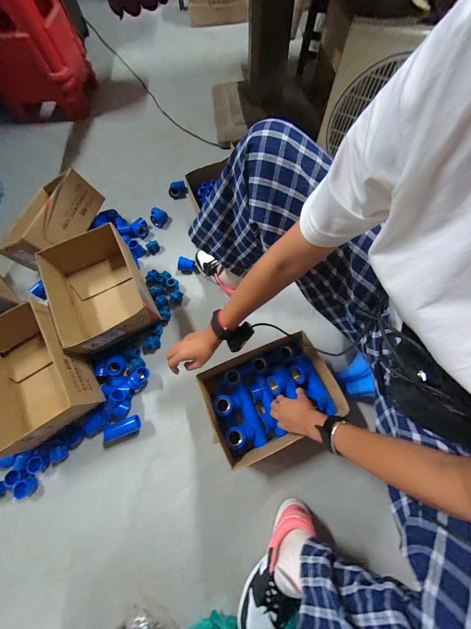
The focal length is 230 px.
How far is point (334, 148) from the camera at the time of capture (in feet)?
2.597

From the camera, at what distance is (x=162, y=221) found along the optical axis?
2.924 ft

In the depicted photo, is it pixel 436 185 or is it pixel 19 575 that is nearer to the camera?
pixel 436 185

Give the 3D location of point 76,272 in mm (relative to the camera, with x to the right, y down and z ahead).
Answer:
(-511, -135, 736)

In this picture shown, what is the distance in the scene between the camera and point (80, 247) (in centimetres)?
67.5

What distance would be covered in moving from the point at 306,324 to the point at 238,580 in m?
0.635

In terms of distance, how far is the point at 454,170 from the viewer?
0.508 ft

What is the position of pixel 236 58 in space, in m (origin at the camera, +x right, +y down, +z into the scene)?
(0.012, -2.173, 1.947)

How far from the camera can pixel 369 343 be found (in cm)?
42.0

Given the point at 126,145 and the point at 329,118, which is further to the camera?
the point at 126,145

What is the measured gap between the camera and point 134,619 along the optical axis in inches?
19.11

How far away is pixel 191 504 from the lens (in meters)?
0.566

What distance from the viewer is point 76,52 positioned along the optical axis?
43.75 inches

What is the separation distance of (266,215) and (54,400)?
2.279ft

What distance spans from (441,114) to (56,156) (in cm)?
142.1

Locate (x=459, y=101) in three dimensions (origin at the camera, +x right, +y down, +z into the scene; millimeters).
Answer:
(132, -126, 136)

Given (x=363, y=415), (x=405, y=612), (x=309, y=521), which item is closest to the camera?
(x=405, y=612)

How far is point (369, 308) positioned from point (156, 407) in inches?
22.87

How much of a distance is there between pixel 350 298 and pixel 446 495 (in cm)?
26.8

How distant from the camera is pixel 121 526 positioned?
0.550m

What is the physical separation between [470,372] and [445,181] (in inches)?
5.97

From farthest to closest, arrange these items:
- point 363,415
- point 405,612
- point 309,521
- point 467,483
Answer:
point 363,415 > point 309,521 > point 405,612 > point 467,483
